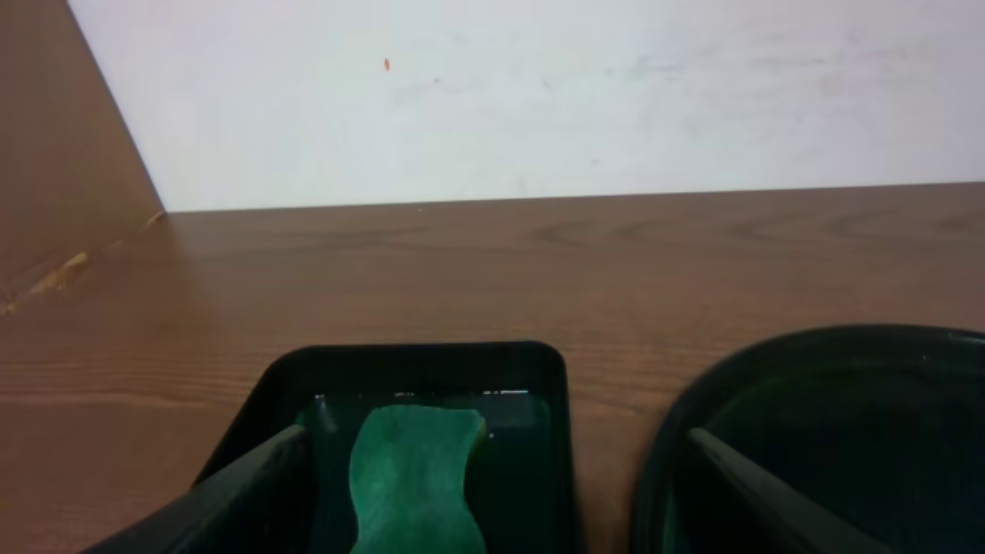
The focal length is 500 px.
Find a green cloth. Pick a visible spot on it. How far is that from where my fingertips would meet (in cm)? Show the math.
Where the fingertips would meet: pixel (491, 455), depth: about 9.5 cm
Green cloth: pixel (419, 439), depth: about 27.4 cm
Forward = object depth - fingertip depth = 27.4 - 9.5 = 17.9 cm
Right of the fingertips: about -4.1 cm
Down from the fingertips: about 5.5 cm
Distance = sqrt(forward^2 + right^2 + down^2) = sqrt(17.9^2 + (-4.1)^2 + 5.5^2) = 19.2 cm
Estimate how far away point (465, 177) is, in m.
0.622
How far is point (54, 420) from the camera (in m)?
0.360
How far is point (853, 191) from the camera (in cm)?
56.8
